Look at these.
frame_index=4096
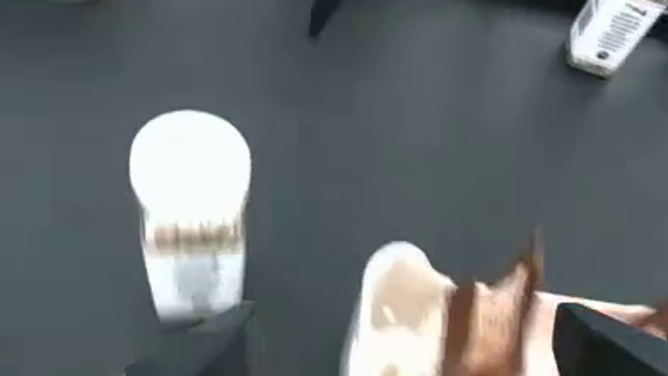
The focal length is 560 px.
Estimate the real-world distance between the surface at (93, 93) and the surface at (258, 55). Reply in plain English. The straight-line distance between the surface at (93, 93) and the surface at (258, 55) is 11.5 centimeters.
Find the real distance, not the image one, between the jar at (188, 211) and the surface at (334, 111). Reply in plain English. A string stretched from the jar at (188, 211) to the surface at (334, 111) would measure 20.5 centimeters.
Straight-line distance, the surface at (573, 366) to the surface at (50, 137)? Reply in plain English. Going straight from the surface at (573, 366) to the surface at (50, 137) covers 32.8 centimeters.
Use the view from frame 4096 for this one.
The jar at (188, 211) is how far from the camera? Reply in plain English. The estimated depth of the jar at (188, 211) from the camera is 20.6 centimeters.
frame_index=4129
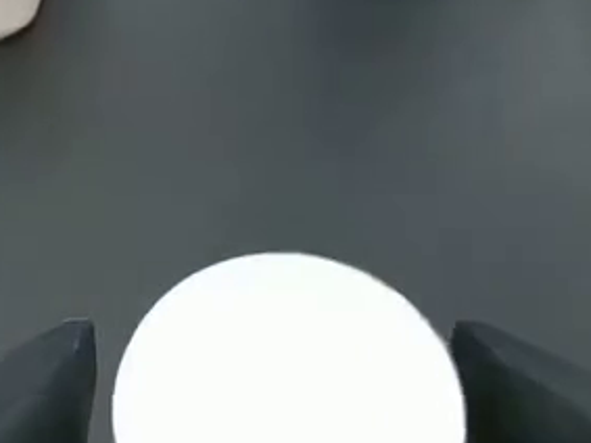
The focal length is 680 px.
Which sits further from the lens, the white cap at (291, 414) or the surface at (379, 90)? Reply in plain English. From the camera's viewpoint, the farther of the surface at (379, 90) and the white cap at (291, 414) is the surface at (379, 90).
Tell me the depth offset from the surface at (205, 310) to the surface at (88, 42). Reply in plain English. Behind the surface at (205, 310), at a greater camera distance, sits the surface at (88, 42), by 20.6 centimeters.
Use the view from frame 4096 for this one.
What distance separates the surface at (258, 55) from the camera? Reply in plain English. The surface at (258, 55) sits 41.2 centimeters from the camera.
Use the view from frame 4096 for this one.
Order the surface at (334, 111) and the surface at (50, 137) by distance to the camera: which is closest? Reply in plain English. Of the two, the surface at (334, 111) and the surface at (50, 137), the one nearest the camera is the surface at (50, 137).
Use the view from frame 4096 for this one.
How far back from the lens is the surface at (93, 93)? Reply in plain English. The camera's distance to the surface at (93, 93) comes out to 36.4 centimeters.
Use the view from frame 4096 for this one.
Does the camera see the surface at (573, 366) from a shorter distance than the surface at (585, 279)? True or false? true
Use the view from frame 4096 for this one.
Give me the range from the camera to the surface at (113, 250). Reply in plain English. Seen from the camera, the surface at (113, 250) lies at a depth of 30.3 centimeters.
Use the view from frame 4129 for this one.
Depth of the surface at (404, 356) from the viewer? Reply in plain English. The depth of the surface at (404, 356) is 8.7 centimeters.
